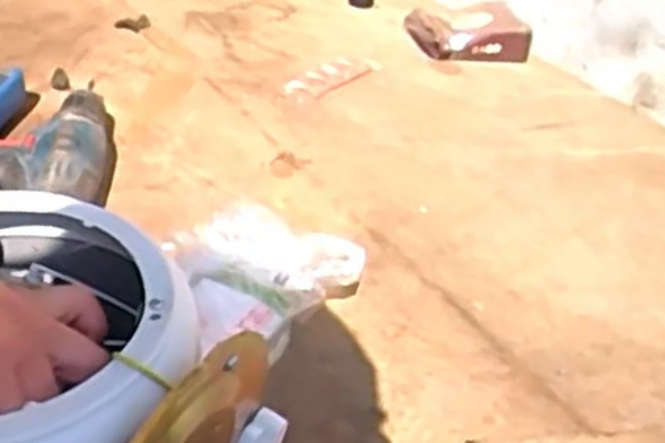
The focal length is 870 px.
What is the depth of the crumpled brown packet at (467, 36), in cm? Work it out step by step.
Endpoints: (406, 32), (531, 32)
True span ≈ 15.0 cm
Span in the image = 531 - 406 = 125 px
Depth = focal length * true span / span in the image = 870 * 15.0 / 125 = 104.4 cm
